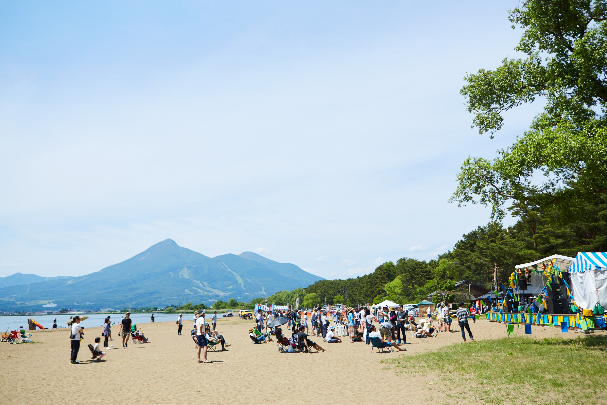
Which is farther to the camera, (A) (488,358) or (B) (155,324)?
(B) (155,324)

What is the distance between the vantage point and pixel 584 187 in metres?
11.5

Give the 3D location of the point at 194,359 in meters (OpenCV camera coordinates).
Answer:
(-3.99, 5.75, 14.05)

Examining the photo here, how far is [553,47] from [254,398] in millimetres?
13991

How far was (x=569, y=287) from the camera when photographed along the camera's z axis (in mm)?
14203

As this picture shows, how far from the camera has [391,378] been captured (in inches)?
362

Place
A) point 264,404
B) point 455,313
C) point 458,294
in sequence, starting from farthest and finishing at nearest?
point 458,294 > point 455,313 > point 264,404

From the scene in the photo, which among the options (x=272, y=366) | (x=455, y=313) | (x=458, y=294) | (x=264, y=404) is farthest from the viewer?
(x=458, y=294)

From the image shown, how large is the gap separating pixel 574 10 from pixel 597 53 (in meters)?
2.06

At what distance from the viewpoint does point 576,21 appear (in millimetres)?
12148

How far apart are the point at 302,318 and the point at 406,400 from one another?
65.4 feet

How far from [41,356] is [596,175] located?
69.7ft

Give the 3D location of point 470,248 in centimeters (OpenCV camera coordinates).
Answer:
(2484, 686, 5675)

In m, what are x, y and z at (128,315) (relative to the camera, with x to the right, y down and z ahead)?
(-7.73, 5.01, 16.92)

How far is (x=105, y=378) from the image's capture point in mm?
10266

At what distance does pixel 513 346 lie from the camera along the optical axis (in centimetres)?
1262

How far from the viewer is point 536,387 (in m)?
7.20

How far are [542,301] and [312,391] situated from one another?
12101mm

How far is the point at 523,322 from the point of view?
16828 mm

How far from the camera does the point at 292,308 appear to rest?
7100 centimetres

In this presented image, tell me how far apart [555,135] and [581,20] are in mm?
4360

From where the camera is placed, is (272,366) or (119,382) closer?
(119,382)

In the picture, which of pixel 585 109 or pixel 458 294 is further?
pixel 458 294
